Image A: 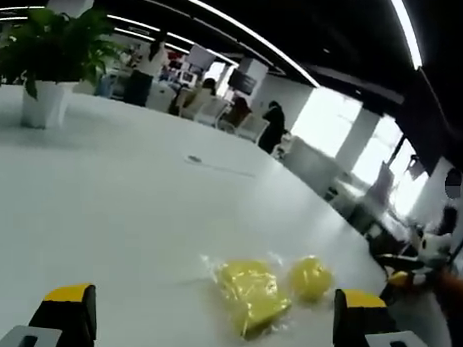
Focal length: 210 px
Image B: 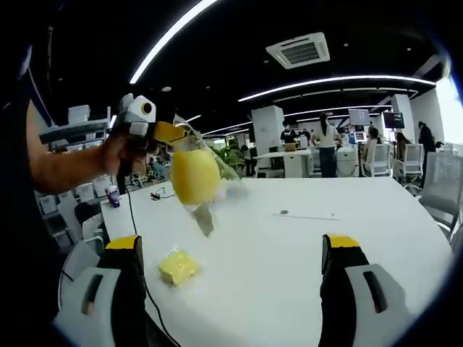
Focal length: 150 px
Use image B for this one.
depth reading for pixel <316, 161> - 283 centimetres
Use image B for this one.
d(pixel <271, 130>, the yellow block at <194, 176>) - 581 centimetres
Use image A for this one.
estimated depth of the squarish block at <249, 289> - 22 centimetres
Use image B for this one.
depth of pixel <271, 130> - 558 centimetres
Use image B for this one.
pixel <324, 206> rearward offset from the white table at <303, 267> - 28 centimetres
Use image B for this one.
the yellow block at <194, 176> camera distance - 18 centimetres
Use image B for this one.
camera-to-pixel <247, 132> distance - 622 centimetres
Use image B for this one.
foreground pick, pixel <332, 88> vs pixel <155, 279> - Pixel <155, 279>
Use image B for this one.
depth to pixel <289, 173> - 317 centimetres
